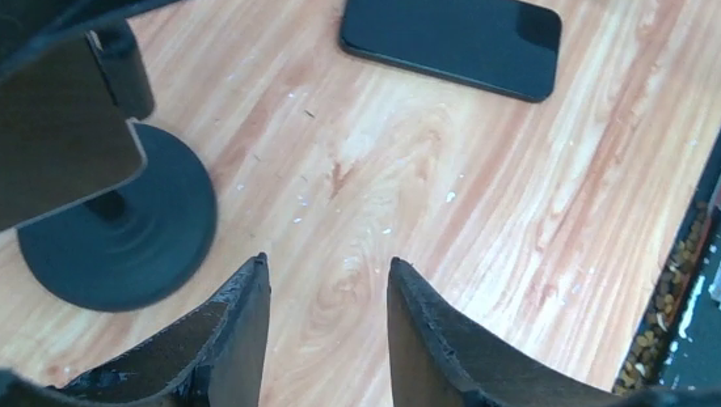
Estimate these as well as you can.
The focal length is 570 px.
Check whether the spot at column 126, row 237 lies at a greater depth than the spot at column 328, row 90.
Options: No | Yes
No
Between the spot at column 182, row 207 and the spot at column 455, row 34, which is further from where the shot was taken?
Options: the spot at column 182, row 207 | the spot at column 455, row 34
the spot at column 455, row 34
I'd like to know the distance between the spot at column 455, row 34 and the spot at column 126, row 237.
Options: 246mm | 82mm | 142mm | 425mm
246mm
Estimate depth: the spot at column 459, row 220.
Options: 212mm | 594mm | 355mm | 993mm
355mm
Tell me if the spot at column 627, row 165 is nearer to the camera than 190mm.
Options: Yes | No
No
I'd like the distance from the camera to the spot at column 477, row 45.
Options: 382mm | 1635mm | 791mm | 3383mm
382mm
What's the as-the-crow-flies distance from the spot at column 477, row 45 to the spot at column 182, row 207?
Options: 105mm | 73mm | 219mm | 152mm
219mm
